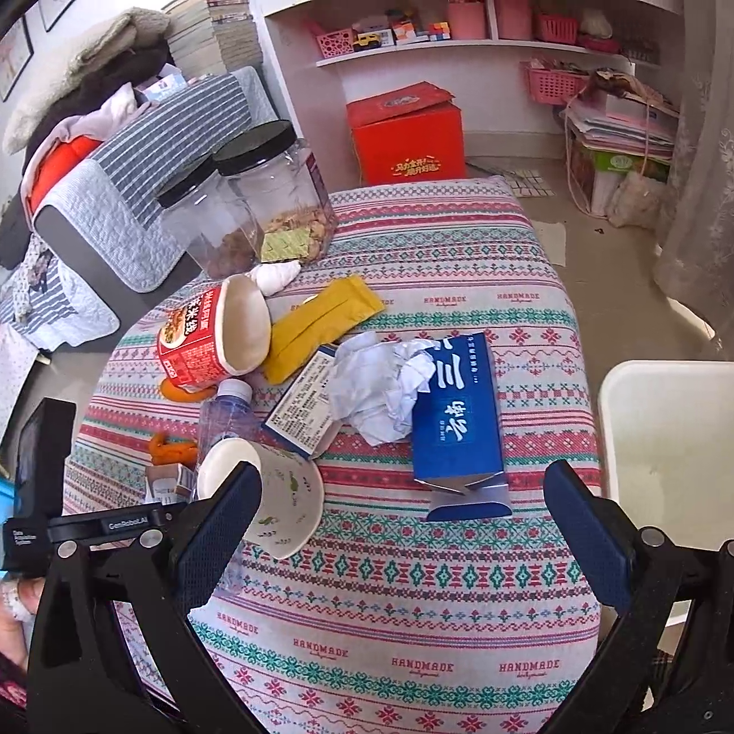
1. Looking at this photo, what's the depth of the white bin @ (663, 454), in cm? Return JSON.
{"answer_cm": 35}
2. Grasp planning: width of the blue box @ (455, 437), in cm? Return JSON.
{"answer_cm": 6}
3. From this vantage point, how far off is the yellow snack packet @ (346, 301), in cm? Return JSON.
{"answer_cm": 33}
4. How far apart, point to point, are the white tissue @ (377, 378) and the yellow snack packet @ (346, 301), in cm? Return JSON.
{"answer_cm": 12}
5. What's the distance between the red box @ (409, 136) and the blue box @ (455, 437), in cm? Return JSON.
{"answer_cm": 74}
